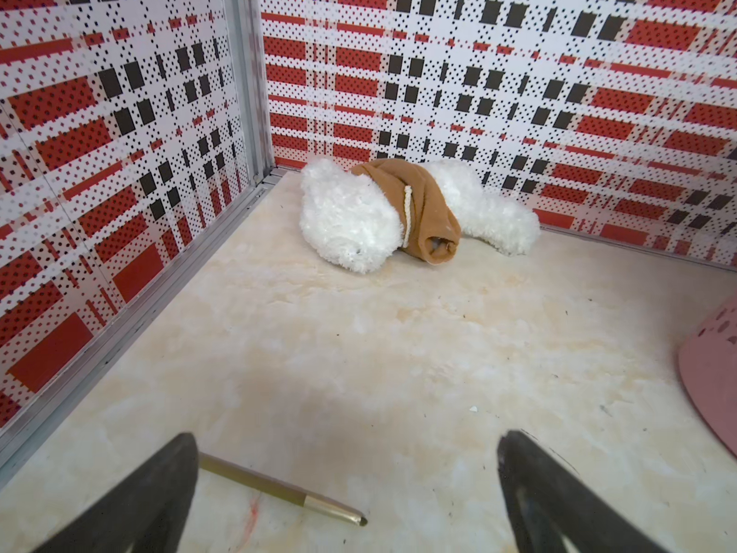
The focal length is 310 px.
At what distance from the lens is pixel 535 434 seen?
0.912 feet

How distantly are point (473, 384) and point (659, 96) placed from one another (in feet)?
1.412

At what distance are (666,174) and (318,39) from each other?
1.764ft

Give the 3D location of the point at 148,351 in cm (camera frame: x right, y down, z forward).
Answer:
(-20.7, 6.6, 27.8)

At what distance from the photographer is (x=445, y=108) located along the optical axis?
47.8cm

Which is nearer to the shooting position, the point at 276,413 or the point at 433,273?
the point at 276,413

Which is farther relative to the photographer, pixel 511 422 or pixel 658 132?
pixel 658 132

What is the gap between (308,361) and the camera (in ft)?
0.968

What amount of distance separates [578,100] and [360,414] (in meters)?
0.477

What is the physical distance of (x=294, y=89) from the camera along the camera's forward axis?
1.629 ft

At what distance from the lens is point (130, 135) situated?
314 mm

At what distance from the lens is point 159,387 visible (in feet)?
0.846

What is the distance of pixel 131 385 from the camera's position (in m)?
0.255

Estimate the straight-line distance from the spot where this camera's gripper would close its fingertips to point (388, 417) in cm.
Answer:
18.7

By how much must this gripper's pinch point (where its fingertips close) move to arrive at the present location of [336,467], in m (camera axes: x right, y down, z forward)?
(-0.019, 0.087, 0.142)

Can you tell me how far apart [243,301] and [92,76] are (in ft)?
0.780

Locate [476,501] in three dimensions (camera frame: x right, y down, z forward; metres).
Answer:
(0.078, 0.155, 0.237)

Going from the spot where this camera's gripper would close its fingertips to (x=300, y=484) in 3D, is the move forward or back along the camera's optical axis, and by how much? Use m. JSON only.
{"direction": "forward", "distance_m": 0.131}

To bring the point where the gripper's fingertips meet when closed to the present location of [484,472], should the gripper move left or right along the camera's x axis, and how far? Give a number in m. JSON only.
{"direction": "right", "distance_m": 0.096}

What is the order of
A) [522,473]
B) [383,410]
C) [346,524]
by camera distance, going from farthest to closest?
1. [383,410]
2. [346,524]
3. [522,473]

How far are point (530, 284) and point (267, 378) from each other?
33.3 centimetres

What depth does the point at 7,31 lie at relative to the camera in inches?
7.96

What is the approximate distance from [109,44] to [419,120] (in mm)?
393

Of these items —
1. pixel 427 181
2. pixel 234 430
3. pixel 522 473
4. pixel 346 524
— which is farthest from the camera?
pixel 427 181

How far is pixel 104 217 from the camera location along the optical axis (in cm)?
30.8

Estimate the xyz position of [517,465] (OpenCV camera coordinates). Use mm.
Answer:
(40, 48, 89)

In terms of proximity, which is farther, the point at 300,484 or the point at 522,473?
the point at 300,484
